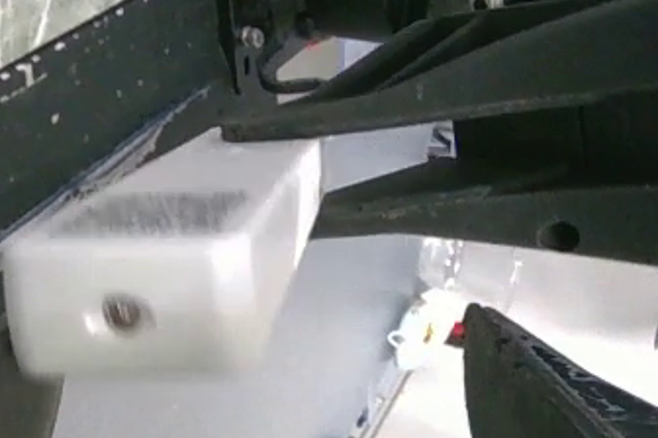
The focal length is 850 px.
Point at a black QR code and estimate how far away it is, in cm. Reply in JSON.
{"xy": [161, 214], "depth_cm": 12.7}
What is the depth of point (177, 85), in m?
0.43
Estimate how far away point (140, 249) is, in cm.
11.1
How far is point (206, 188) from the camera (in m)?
0.15
